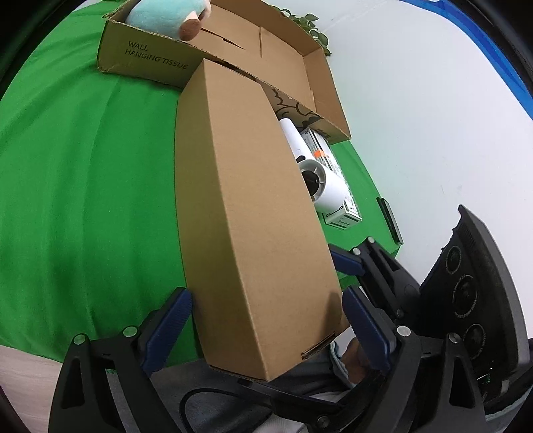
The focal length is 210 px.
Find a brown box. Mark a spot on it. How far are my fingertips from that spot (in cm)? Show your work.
Where the fingertips would meet: pixel (266, 283), depth ≈ 13.1 cm
Brown box: pixel (262, 277), depth ≈ 9.6 cm
Ahead = object depth - fingertip depth = 9.6 - 13.1 = -3.5 cm
Right of the fingertips ≈ -0.2 cm
Down from the fingertips ≈ -1.2 cm
Total distance = √(ahead² + right² + down²) = √((-3.5)² + (-0.2)² + (-1.2)²) = 3.7 cm
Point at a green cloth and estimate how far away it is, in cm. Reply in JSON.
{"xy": [108, 224], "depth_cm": 10.1}
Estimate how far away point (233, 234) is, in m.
0.097
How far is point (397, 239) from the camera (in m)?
0.562
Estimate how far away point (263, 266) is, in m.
0.100
